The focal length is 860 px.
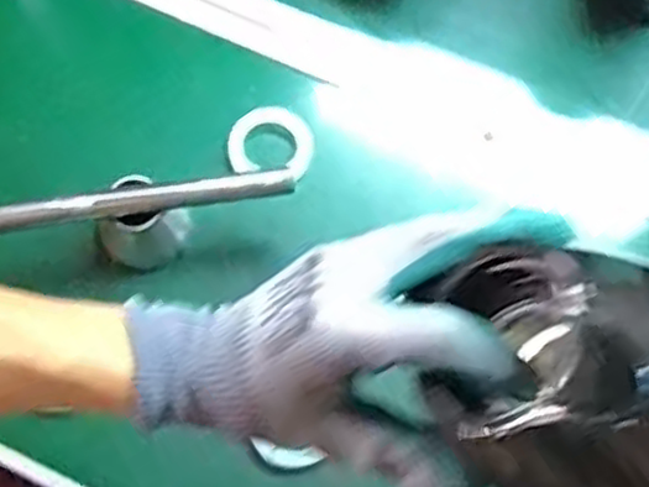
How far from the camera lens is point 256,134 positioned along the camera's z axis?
61.3 centimetres

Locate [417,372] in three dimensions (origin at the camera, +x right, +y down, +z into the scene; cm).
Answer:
(3.6, 5.0, 33.5)

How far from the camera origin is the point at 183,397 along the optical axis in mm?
374

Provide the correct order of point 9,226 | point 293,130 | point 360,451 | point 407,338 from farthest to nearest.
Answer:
point 293,130 → point 9,226 → point 360,451 → point 407,338

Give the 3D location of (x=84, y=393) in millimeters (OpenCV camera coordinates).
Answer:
(-105, 66, 375)

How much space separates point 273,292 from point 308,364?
0.044 metres

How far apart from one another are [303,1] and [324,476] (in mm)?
363

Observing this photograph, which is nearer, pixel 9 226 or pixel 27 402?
pixel 27 402

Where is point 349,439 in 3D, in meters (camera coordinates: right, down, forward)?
(0.010, 0.082, 0.361)

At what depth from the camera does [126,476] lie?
1.791ft

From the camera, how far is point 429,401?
1.142 feet

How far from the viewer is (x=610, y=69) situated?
664 millimetres

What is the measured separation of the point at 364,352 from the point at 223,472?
0.836ft

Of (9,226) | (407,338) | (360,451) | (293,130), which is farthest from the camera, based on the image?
(293,130)

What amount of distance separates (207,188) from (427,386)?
24.4 cm

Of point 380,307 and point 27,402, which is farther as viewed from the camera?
point 27,402

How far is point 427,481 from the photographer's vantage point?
35.5 centimetres

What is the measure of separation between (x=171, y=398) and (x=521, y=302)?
0.154 meters

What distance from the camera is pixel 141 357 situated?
1.263 ft

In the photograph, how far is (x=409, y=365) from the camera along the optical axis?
332 mm

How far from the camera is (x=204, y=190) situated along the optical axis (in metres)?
0.539

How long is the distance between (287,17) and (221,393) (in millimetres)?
447
